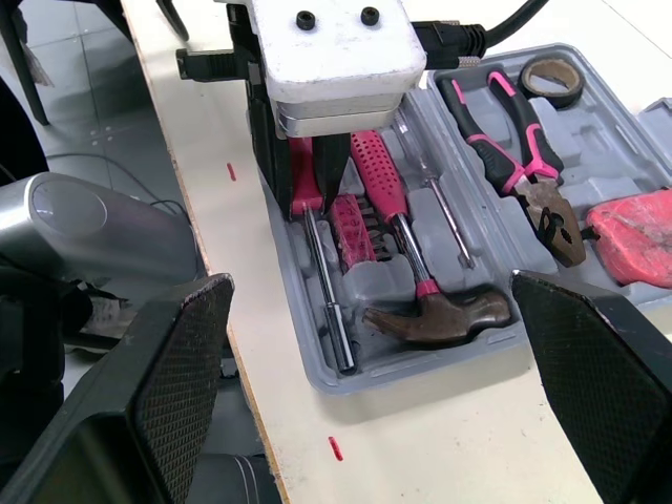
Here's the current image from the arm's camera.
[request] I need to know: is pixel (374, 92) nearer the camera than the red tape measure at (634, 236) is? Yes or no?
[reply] Yes.
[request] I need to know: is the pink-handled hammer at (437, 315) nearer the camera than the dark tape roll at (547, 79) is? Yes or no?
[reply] Yes.
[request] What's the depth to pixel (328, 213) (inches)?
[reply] 9.3 inches.
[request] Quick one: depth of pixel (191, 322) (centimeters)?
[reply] 7.6 centimeters.
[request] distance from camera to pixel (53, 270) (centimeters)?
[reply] 31.2 centimeters.
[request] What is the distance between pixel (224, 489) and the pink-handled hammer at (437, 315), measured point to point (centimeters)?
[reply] 23.4 centimeters.
